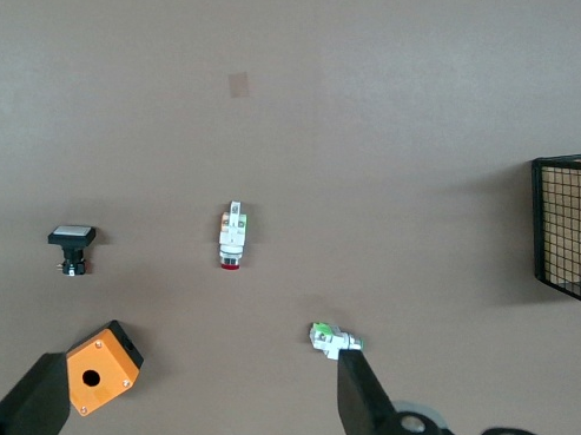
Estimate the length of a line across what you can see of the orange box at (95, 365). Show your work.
True span ≈ 7.7 cm
Endpoints: (81, 344), (117, 397)
Span in pixels = √((117 − 81)² + (397 − 344)²) = 64 px
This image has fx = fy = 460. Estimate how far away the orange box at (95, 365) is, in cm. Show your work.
Depth = focal length × true span / span in pixels = 460 × 7.7 / 64 = 55.3 cm
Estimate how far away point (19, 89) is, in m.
0.574
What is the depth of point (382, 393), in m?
0.121
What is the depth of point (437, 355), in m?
0.597
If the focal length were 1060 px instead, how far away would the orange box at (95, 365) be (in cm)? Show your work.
Depth = focal length × true span / span in pixels = 1060 × 7.7 / 64 = 127.5 cm
